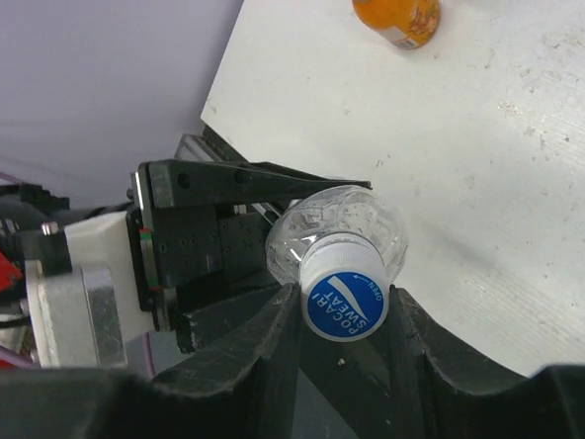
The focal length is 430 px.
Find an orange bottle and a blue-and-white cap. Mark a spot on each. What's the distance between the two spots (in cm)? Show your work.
Orange bottle: at (403, 20), depth ≈ 42.0 cm
Blue-and-white cap: at (345, 286), depth ≈ 13.3 cm
Offset across the image ≈ 23.4 cm
Depth offset = 42.0 − 13.3 = 28.7 cm
Straight-line distance = √(offset across the image² + depth offset²) = √(23.4² + 28.7²) = 37.0 cm
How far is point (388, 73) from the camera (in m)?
0.493
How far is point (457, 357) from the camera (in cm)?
8.2
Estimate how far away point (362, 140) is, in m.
0.514
